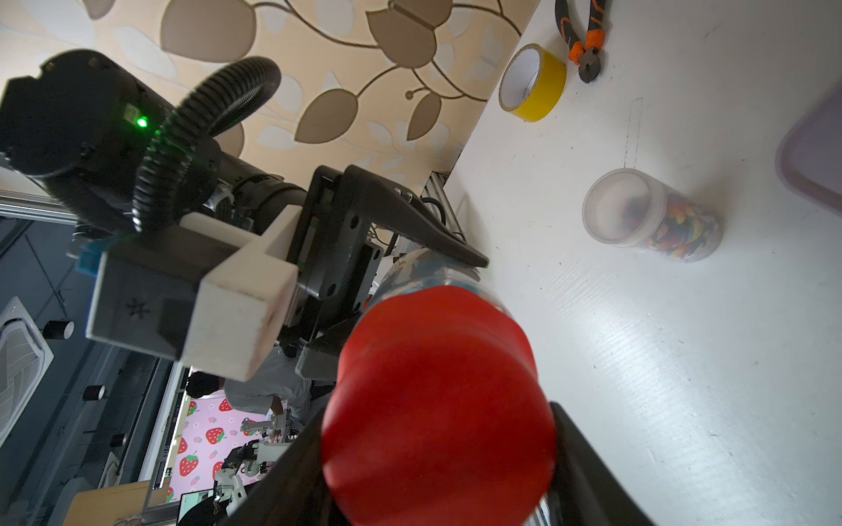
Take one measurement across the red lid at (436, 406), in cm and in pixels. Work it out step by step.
Physical size ≈ 5.7 cm
Edges: (328, 406), (548, 406)
Apparent size = 548 − 328 = 220 px
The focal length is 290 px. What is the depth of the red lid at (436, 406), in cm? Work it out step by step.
Depth = focal length × physical size ÷ apparent size = 290 × 5.7 ÷ 220 = 7.5 cm
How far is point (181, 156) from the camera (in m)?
0.100
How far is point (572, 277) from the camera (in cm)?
37.8
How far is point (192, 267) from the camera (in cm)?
8.4
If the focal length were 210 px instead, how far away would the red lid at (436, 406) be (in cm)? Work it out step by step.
Depth = focal length × physical size ÷ apparent size = 210 × 5.7 ÷ 220 = 5.4 cm
